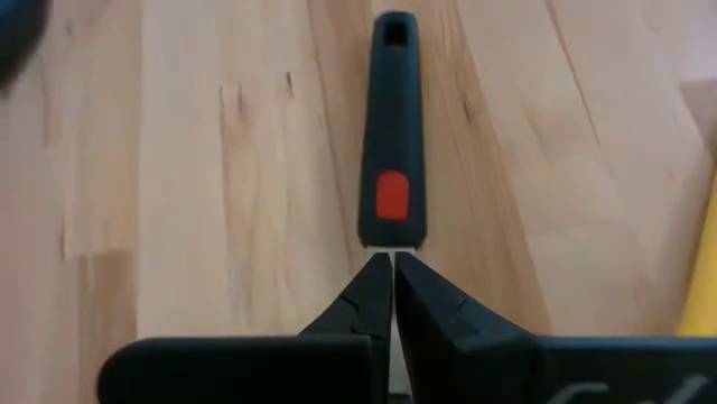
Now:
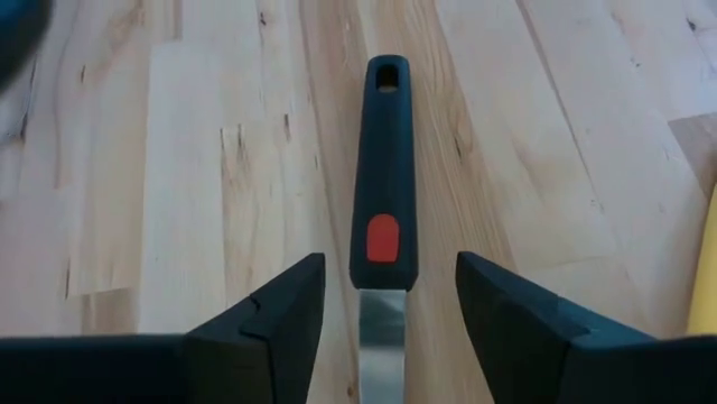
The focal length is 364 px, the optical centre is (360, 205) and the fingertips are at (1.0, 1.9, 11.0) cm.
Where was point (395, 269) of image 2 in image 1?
[405, 227]
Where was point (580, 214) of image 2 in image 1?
[589, 179]
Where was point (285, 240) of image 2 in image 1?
[288, 199]
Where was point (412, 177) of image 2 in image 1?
[421, 135]
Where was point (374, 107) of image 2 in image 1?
[382, 64]
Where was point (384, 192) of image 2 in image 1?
[394, 151]
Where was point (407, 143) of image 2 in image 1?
[415, 99]
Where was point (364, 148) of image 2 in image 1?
[372, 104]
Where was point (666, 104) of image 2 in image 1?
[677, 68]
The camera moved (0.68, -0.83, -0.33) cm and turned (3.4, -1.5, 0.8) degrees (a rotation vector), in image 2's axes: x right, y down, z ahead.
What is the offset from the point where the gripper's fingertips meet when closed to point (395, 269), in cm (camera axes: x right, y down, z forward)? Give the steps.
Match in image 1: (405, 227)
Lens distortion: small
Without the rotation = (405, 227) rotated by (-3.4, 1.5, -0.8) degrees = (415, 248)
Shift in y = 248 − 269 = -21 px
Pixels from centre = 248 − 205 = 43 px
Depth = (focal length × move down − pixels from centre × move ahead) / shift = (364 × (-0.83) − 43 × (-0.33)) / (-21) = (-302.12 − (-14.19)) / (-21) = -287.93 / (-21) = 13.7 cm
Right of the camera = (x − centre x) × depth / focal length = (395 − 360) × 13.7 / 364 = 1.3 cm
Down from the camera = (y − centre y) × depth / focal length = (269 − 205) × 13.7 / 364 = 2.4 cm
Offset = (right, down, depth) − fingertips = (1.3, 2.4, 13.7) − (1.0, 1.9, 11.0) = (0.3, 0.5, 2.7) cm
If I closed now, would that point be between the fingertips? no
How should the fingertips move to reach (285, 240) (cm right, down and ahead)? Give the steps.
Match in image 1: (288, 199)
Lens distortion: small
Without the rotation = (288, 199) rotated by (-3.4, 1.5, -0.8) degrees = (298, 222)
Shift in y = 222 − 240 = -18 px
Pixels from centre = 222 − 205 = 17 px
Depth = (focal length × move down − pixels from centre × move ahead) / shift = (364 × (-0.83) − 17 × (-0.33)) / (-18) = (-302.12 − (-5.61)) / (-18) = -296.51 / (-18) = 16.5 cm
Right of the camera = (x − centre x) × depth / focal length = (285 − 360) × 16.5 / 364 = -3.4 cm
Down from the camera = (y − centre y) × depth / focal length = (240 − 205) × 16.5 / 364 = 1.6 cm
Offset = (right, down, depth) − fingertips = (-3.4, 1.6, 16.5) − (1.0, 1.9, 11.0) = (-4.4, -0.3, 5.5) cm
If I closed now, would that point be between the fingertips? no
